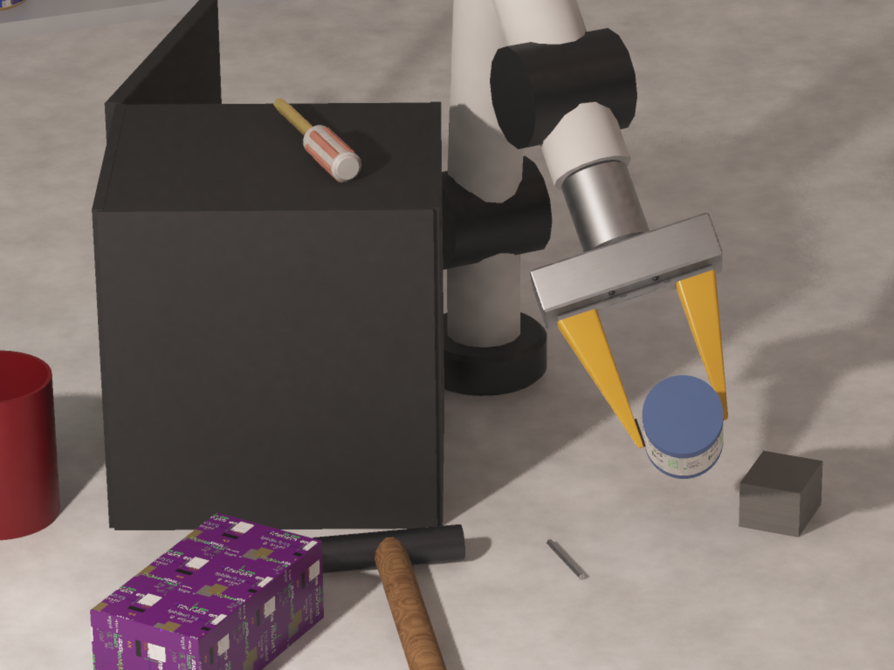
1. Where along the depth axis is the screwdriver at [323, 145], counting from the camera, in m?
Estimated at 2.79 metres.
2. Where along the depth axis is the bottle at [683, 427], counting from the camera, in m?
Estimated at 2.71 metres.
3. Where along the depth axis is pixel [117, 491], counting from the camera, in m?
Estimated at 2.84 metres.
4. Where along the depth axis is the box at [213, 601], counting from the camera, in m?
Estimated at 2.62 metres.
